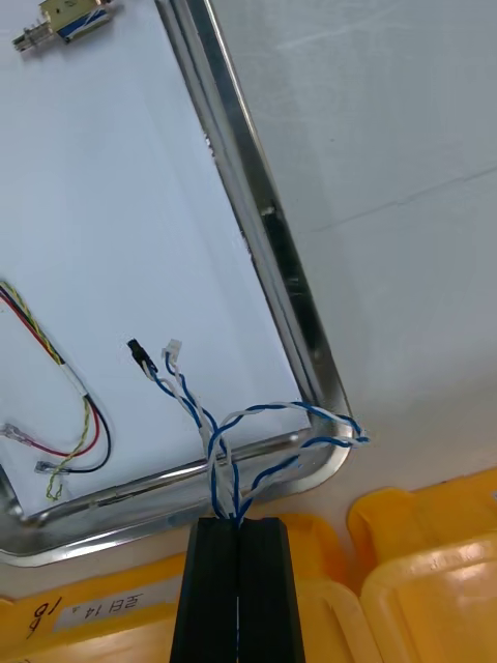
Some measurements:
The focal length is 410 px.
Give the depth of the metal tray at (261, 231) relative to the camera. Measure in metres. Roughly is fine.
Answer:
Close to 0.21 metres.
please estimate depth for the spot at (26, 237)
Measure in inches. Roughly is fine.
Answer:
10 inches, roughly.
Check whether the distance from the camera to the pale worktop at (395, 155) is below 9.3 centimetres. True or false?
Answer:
False.
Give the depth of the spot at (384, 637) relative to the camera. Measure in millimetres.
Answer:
I'd say 222 millimetres.
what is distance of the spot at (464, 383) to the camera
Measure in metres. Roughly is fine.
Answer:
About 0.25 metres from the camera.
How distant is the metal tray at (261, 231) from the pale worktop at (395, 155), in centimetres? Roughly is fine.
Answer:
Estimated: 9 centimetres.
